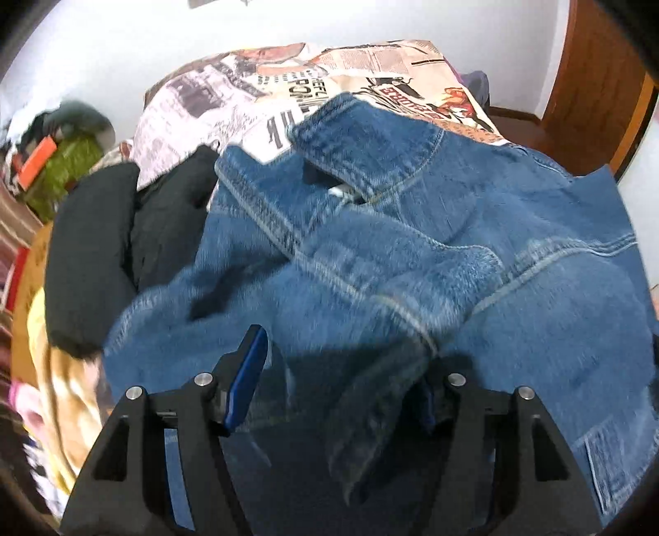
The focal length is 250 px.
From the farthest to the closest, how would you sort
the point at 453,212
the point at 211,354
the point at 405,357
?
the point at 453,212
the point at 211,354
the point at 405,357

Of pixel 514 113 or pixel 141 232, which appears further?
pixel 514 113

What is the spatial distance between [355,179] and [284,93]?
0.345 meters

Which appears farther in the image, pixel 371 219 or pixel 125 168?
pixel 125 168

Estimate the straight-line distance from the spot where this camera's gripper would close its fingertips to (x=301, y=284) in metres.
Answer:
0.029

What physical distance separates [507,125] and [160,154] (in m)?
1.912

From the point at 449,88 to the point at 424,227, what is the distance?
1.669ft

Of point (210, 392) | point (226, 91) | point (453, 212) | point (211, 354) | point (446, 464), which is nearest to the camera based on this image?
point (446, 464)

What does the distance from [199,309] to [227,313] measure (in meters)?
0.018

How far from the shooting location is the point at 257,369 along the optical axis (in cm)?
9.2

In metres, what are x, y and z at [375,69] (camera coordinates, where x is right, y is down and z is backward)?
(0.097, -0.417, -0.415)

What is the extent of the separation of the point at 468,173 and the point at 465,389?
0.485ft

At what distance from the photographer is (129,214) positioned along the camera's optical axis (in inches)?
8.67

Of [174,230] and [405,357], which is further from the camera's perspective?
[174,230]

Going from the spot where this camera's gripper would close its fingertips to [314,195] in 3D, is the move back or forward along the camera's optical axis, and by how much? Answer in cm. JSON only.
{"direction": "forward", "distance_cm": 2.2}

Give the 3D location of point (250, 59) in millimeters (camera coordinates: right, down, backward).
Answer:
(-179, -462, -406)

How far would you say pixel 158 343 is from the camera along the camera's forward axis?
13.0 cm

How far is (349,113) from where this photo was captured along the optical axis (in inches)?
5.88

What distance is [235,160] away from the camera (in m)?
0.150

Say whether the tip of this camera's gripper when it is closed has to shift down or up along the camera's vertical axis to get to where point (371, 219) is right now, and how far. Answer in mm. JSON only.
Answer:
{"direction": "up", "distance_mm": 62}

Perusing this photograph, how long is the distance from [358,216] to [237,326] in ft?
0.308

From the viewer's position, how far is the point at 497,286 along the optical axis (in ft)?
0.323

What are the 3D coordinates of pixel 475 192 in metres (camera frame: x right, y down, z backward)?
(0.101, -0.051, -0.151)

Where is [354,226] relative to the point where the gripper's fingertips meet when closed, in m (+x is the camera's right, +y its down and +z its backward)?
(0.013, -0.057, -0.011)

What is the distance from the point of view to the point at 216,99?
360mm

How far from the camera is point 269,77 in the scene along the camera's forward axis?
39.9cm

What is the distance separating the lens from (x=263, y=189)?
0.145m
